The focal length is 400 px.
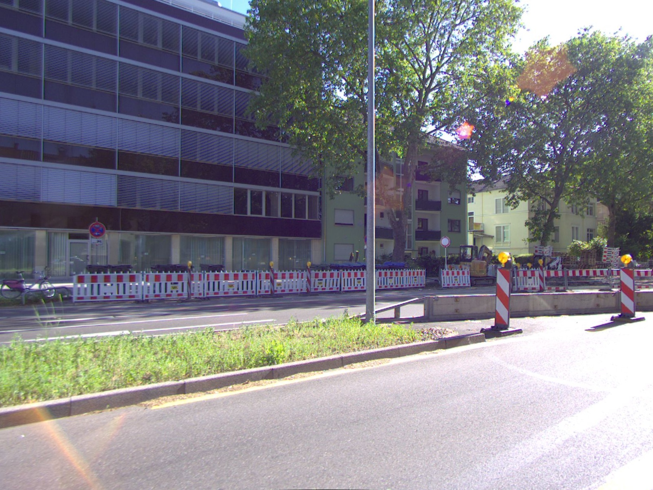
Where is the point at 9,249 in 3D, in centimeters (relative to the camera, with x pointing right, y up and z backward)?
(-1727, -25, -2200)

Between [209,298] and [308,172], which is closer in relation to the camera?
[209,298]

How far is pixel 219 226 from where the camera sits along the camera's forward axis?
2754cm

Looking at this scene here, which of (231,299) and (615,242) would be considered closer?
(231,299)

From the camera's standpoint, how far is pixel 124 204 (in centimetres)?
2418

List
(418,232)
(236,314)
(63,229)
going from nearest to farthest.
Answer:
1. (236,314)
2. (63,229)
3. (418,232)

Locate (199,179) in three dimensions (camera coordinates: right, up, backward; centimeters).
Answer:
(-839, 414, -2656)

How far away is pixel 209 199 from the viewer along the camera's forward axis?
2695 cm

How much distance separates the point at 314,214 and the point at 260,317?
22.9 metres

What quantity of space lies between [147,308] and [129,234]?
15605mm

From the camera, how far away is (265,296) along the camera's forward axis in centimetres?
1614

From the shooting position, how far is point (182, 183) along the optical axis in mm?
25979

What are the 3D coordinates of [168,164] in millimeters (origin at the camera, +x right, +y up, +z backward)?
(-10102, 4941, -25736)

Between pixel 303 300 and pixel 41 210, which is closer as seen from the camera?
pixel 303 300

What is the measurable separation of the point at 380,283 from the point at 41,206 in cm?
1884

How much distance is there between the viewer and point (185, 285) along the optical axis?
15139mm

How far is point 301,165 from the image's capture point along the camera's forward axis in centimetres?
3092

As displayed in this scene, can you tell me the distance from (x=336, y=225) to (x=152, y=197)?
1440 centimetres

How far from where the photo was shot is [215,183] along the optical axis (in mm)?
27193

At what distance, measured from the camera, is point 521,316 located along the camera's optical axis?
30.1ft

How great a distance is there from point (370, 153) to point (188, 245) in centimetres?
2185

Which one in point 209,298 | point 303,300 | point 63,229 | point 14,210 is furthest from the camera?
point 63,229

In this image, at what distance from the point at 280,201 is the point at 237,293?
2067 centimetres
